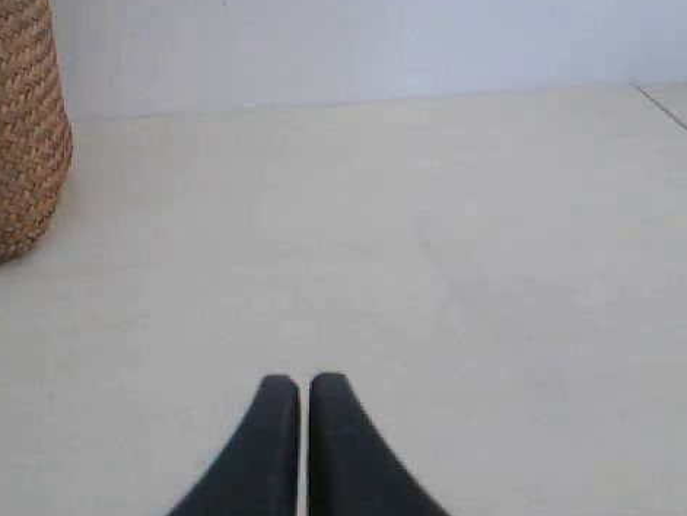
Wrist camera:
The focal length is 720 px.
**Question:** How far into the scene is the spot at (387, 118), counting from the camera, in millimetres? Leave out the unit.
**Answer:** 655

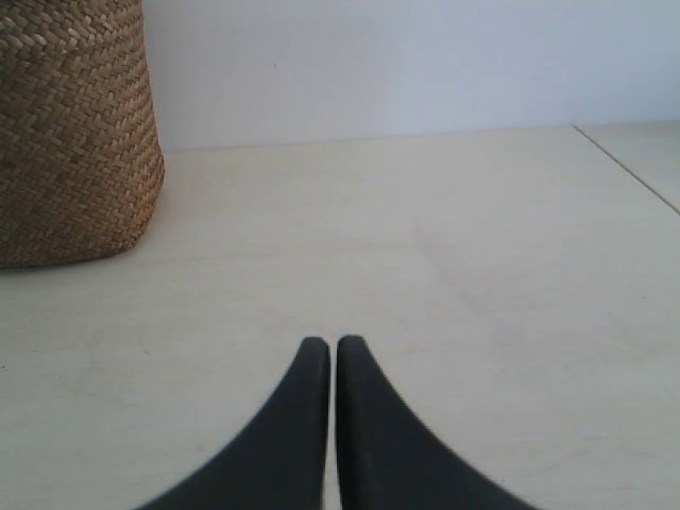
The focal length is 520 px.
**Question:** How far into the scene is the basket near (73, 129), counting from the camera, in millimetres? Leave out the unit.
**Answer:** 410

